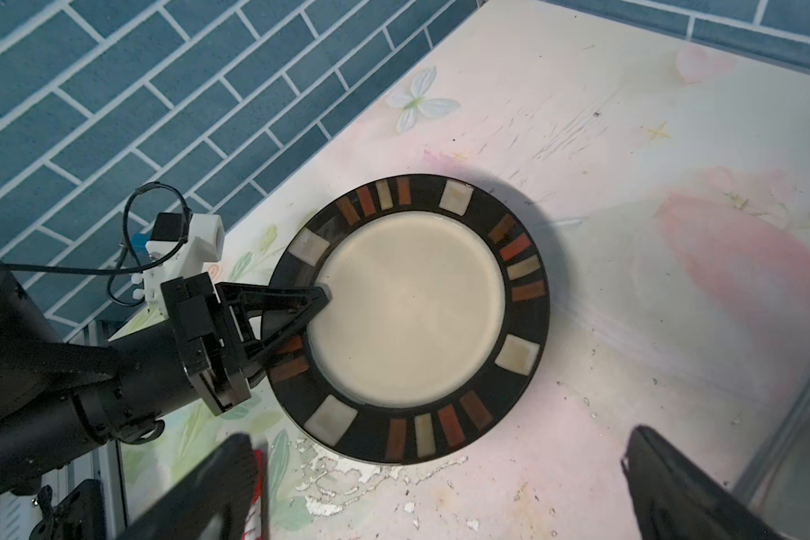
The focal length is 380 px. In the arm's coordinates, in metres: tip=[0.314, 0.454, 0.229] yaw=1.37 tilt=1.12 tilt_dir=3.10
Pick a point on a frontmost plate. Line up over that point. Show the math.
Frontmost plate: at (374, 433)
Where the gripper would land: (533, 499)
Offset right in the picture: about -0.092 m
Offset up in the picture: about 0.033 m
Picture right, in the arm's axes = (cos(yaw), sin(yaw)) = (cos(1.37), sin(1.37)) = (0.199, 0.980)
Picture up, in the arm's axes = (-sin(yaw), cos(yaw)) = (-0.980, 0.199)
Move = offset right * picture right + offset up * picture up = -0.092 * (0.199, 0.980) + 0.033 * (-0.980, 0.199) = (-0.051, -0.084) m
New position = tip + move = (0.314, 0.454) + (-0.051, -0.084) = (0.263, 0.370) m
Length of the move = sqrt((-0.051)^2 + (-0.084)^2) = 0.098 m
Lined up before moving (within 0.02 m)? 0.098 >= 0.02, so no
